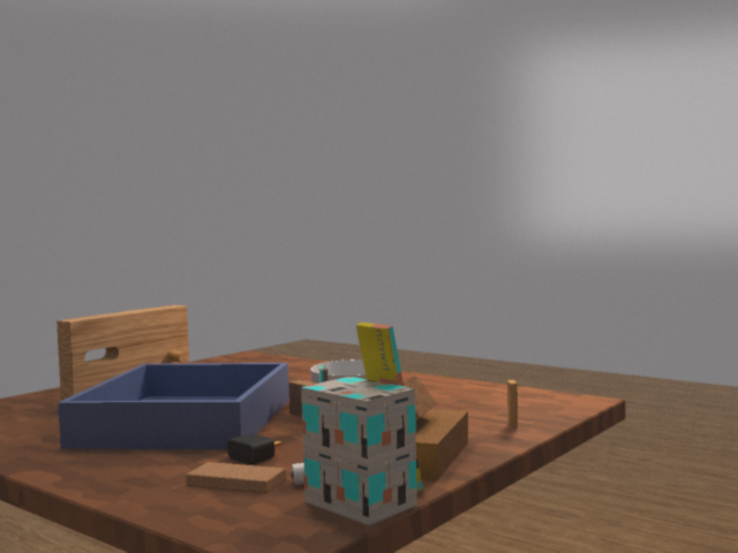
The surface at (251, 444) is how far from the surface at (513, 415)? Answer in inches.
13
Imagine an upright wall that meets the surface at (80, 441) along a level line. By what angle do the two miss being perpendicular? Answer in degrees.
90
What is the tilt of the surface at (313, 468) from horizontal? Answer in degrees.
90
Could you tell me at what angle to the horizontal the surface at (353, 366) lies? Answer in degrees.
87
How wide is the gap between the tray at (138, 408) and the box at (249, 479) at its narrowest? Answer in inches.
3
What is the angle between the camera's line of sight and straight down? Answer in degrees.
86
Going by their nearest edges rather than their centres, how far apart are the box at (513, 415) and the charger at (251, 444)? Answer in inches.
11
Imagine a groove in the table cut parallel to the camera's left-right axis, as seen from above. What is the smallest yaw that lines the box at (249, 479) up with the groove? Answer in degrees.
20
